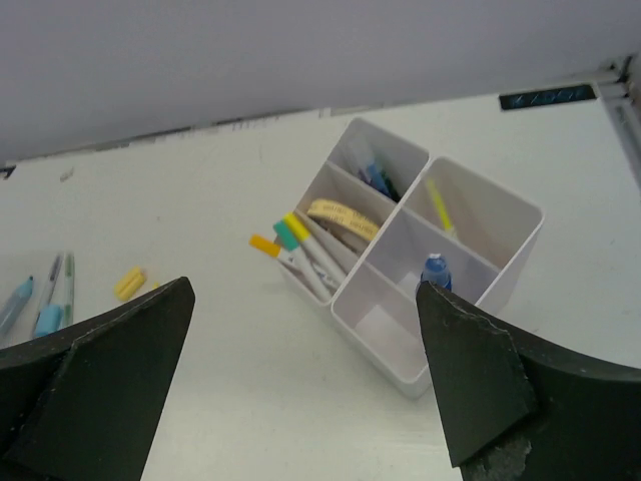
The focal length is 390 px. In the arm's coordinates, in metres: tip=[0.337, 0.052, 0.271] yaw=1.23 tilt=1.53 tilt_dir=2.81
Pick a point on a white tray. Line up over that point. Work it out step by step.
White tray: pixel (373, 308)
Spot straight below the gripper: (389, 429)
Gap right in the picture ≈ -0.004 m
Gap up in the picture ≈ 0.112 m
Picture right, in the arm's axes = (cos(yaw), sin(yaw)) = (cos(1.23), sin(1.23)) = (0.334, 0.942)
Picture up, in the arm's axes = (-sin(yaw), cos(yaw)) = (-0.942, 0.334)
Move = gap right · picture right + gap up · picture up = -0.004 · (0.334, 0.942) + 0.112 · (-0.942, 0.334) = (-0.107, 0.034) m
New position = tip + move = (0.337, 0.052) + (-0.107, 0.034) = (0.230, 0.086) m
Length of the move = √((-0.107)² + 0.034²) = 0.112 m
Lined up to begin with (within 0.02 m)? 0.112 ≥ 0.02, so no
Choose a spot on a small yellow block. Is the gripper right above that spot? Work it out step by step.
Small yellow block: pixel (134, 280)
Spot straight below the gripper: (389, 429)
Gap right in the picture ≈ -0.301 m
Gap up in the picture ≈ 0.185 m
Picture right, in the arm's axes = (cos(yaw), sin(yaw)) = (cos(1.23), sin(1.23)) = (0.334, 0.942)
Picture up, in the arm's axes = (-sin(yaw), cos(yaw)) = (-0.942, 0.334)
Move = gap right · picture right + gap up · picture up = -0.301 · (0.334, 0.942) + 0.185 · (-0.942, 0.334) = (-0.275, -0.222) m
New position = tip + move = (0.337, 0.052) + (-0.275, -0.222) = (0.062, -0.170) m
Length of the move = √((-0.275)² + (-0.222)²) = 0.353 m
Lined up (within 0.02 m)? 0.353 ≥ 0.02, so no
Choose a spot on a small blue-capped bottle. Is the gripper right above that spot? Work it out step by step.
Small blue-capped bottle: pixel (435, 273)
Spot straight below the gripper: (389, 429)
Gap right in the picture ≈ 0.056 m
Gap up in the picture ≈ 0.070 m
Picture right, in the arm's axes = (cos(yaw), sin(yaw)) = (cos(1.23), sin(1.23)) = (0.334, 0.942)
Picture up, in the arm's axes = (-sin(yaw), cos(yaw)) = (-0.942, 0.334)
Move = gap right · picture right + gap up · picture up = 0.056 · (0.334, 0.942) + 0.070 · (-0.942, 0.334) = (-0.047, 0.076) m
New position = tip + move = (0.337, 0.052) + (-0.047, 0.076) = (0.290, 0.128) m
Length of the move = √((-0.047)² + 0.076²) = 0.089 m
Lined up (within 0.02 m)? 0.089 ≥ 0.02, so no
